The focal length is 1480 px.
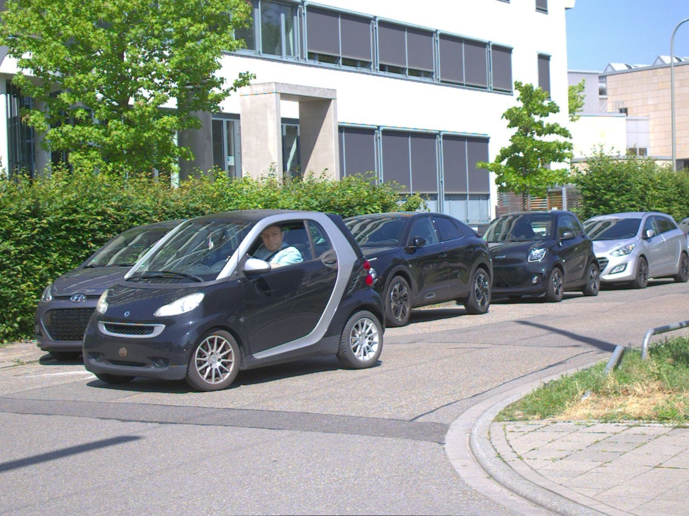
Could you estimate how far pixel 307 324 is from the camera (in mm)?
13446

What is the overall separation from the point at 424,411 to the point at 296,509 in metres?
3.35

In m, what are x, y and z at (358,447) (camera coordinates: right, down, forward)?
(0.09, 1.15, 9.01)

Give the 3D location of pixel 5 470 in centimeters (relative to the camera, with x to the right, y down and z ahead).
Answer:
(-195, 121, 848)

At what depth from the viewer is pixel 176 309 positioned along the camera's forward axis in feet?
41.9

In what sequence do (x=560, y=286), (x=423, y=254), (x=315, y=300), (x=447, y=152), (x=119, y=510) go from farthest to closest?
(x=447, y=152) → (x=560, y=286) → (x=423, y=254) → (x=315, y=300) → (x=119, y=510)

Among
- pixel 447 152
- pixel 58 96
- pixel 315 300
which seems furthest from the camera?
pixel 447 152

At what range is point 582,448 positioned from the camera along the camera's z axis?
8483mm

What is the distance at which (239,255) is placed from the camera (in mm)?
12966

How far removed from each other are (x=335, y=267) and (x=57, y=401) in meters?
3.31

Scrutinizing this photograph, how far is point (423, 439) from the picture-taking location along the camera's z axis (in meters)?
9.19

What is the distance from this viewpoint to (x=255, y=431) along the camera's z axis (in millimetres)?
9764

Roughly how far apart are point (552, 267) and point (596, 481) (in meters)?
16.7

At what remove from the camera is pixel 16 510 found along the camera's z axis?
7.26 m

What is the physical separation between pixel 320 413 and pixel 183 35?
13324 mm

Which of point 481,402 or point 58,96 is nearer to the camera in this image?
point 481,402

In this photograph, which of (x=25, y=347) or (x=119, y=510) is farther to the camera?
(x=25, y=347)

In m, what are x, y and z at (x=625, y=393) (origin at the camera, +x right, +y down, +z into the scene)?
(1.98, 0.95, 10.38)

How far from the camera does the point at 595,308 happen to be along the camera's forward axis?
19845 mm

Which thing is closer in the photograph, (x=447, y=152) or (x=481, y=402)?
(x=481, y=402)

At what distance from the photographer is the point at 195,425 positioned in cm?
993

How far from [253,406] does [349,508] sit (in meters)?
3.57

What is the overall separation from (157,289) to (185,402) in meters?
1.85
